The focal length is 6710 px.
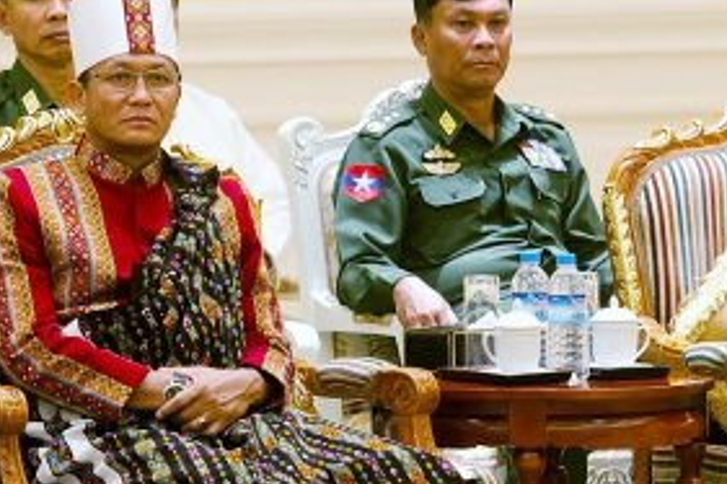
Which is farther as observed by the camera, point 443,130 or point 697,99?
point 697,99

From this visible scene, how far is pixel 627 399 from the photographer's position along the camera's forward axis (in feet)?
37.5

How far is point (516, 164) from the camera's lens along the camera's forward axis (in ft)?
43.1

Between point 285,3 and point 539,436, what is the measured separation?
5288 millimetres

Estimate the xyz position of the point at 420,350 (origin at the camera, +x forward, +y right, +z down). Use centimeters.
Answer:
(1205, 10, 20)

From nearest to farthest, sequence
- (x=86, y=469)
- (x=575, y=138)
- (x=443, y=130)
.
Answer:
1. (x=86, y=469)
2. (x=443, y=130)
3. (x=575, y=138)

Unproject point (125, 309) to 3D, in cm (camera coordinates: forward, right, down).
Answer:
(1120, -40, 11)

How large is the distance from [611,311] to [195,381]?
46.4 inches

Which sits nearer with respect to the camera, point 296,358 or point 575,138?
point 296,358

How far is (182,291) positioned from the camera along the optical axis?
11.2 metres

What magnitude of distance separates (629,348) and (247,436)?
113 cm

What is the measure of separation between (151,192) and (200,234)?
16 cm

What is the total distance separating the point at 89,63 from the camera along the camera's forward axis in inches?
445

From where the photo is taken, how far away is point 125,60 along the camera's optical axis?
36.9 ft

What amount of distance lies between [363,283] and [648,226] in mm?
610

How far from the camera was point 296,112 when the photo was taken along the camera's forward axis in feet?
54.1

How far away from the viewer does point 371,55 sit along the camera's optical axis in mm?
16612

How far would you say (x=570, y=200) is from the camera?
43.6ft

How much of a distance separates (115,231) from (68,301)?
0.52 feet

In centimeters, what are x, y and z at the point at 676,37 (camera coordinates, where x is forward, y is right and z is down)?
(1709, 80, -52)

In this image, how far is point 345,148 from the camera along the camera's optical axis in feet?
44.0

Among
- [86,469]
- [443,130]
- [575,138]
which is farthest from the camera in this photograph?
[575,138]

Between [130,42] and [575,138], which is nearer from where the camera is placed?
[130,42]
